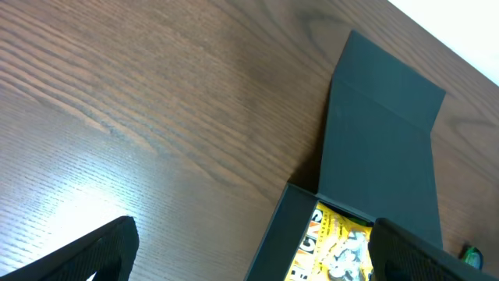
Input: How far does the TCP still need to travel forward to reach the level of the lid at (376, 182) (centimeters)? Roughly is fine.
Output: The fingertips would draw level with the lid at (376, 182) after a forward move of 19 cm.
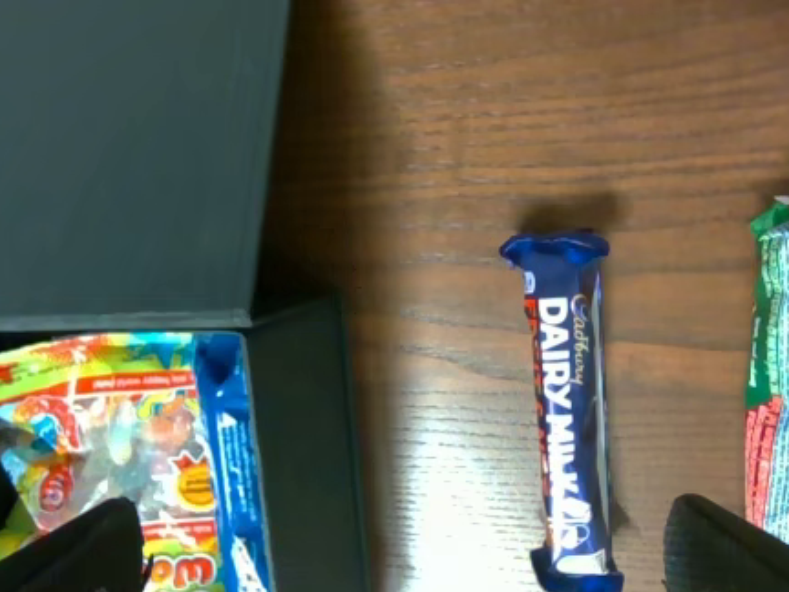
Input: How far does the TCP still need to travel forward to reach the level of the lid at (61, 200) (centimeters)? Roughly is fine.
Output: The fingertips would draw level with the lid at (61, 200) after a forward move of 14 cm.
